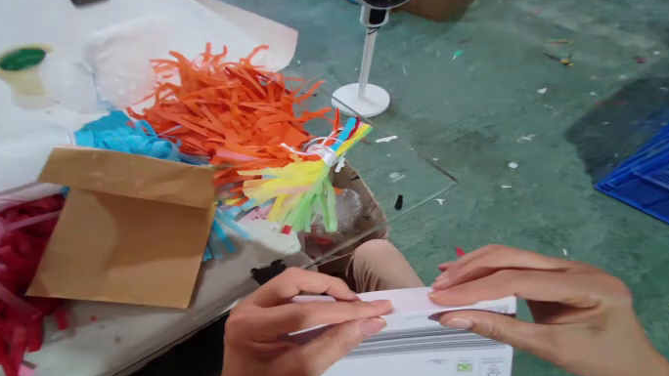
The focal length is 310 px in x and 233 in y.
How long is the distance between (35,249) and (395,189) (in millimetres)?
1222

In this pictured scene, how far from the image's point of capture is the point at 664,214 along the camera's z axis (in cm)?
145.2

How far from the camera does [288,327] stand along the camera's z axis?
0.560 feet

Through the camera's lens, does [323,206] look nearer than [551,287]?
No

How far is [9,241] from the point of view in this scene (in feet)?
0.993

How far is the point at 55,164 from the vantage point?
29.5 cm

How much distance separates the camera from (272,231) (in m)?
0.371

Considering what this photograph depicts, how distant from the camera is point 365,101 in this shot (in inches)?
64.41

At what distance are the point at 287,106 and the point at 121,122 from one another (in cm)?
26.0

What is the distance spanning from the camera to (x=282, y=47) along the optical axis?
0.573m

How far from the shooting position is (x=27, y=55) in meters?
0.520

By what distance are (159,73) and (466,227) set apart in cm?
123.8

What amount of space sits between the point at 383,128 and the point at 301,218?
1.396 meters

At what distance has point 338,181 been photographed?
1088mm

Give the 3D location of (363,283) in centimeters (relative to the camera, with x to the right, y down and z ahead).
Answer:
(6.1, 27.3, 63.4)

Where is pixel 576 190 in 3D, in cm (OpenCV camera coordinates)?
(106.3, 3.2, 151.0)

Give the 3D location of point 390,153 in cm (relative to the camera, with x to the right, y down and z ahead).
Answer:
(24.6, -19.4, 148.5)

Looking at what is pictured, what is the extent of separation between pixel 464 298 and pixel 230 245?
26.3 cm

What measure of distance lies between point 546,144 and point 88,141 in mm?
1809

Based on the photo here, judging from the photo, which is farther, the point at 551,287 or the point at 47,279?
the point at 47,279
